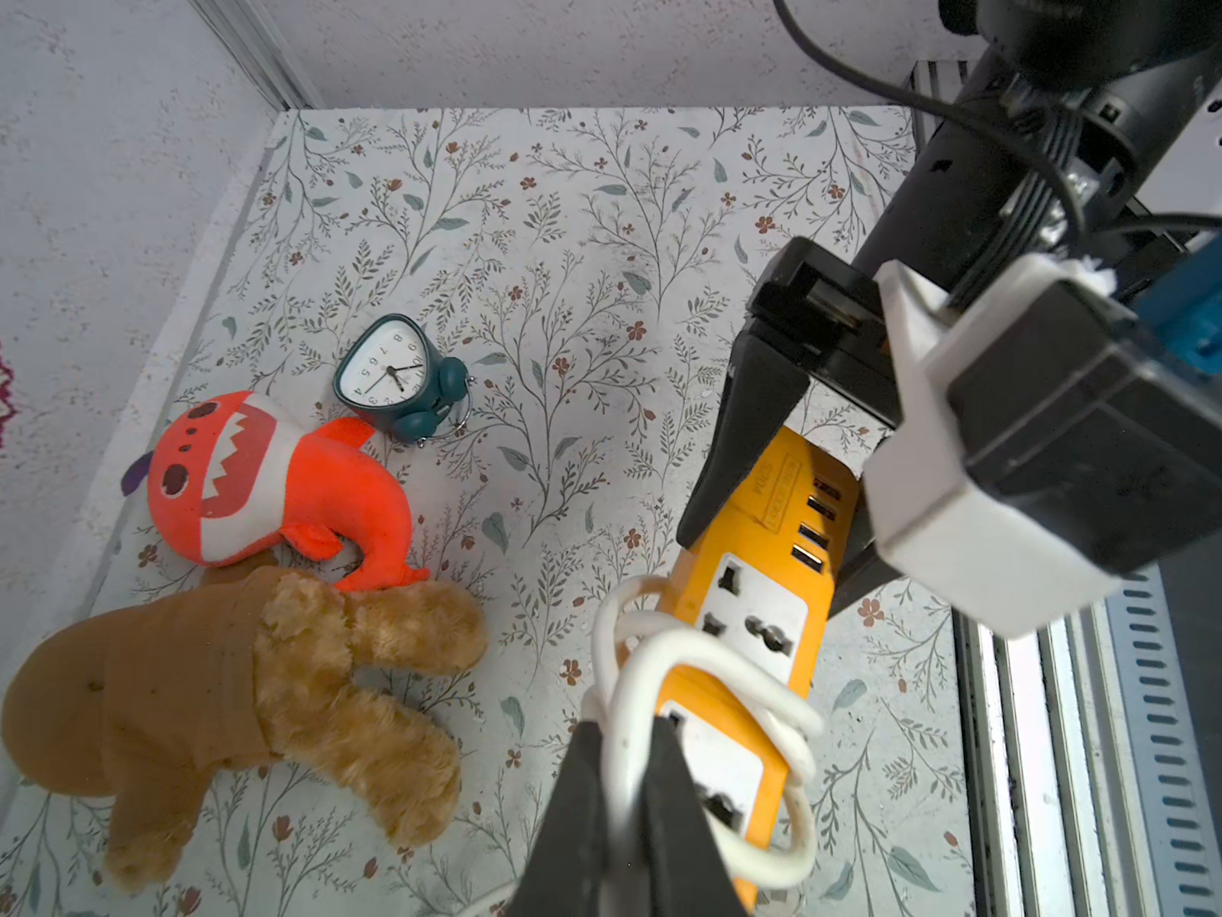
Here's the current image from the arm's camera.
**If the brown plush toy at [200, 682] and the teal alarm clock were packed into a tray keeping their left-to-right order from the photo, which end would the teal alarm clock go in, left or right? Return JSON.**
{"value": "right"}

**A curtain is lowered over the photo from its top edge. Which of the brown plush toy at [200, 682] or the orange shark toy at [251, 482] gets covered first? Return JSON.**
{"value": "the orange shark toy"}

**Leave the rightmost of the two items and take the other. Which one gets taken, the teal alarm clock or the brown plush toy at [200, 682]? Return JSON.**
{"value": "the brown plush toy"}

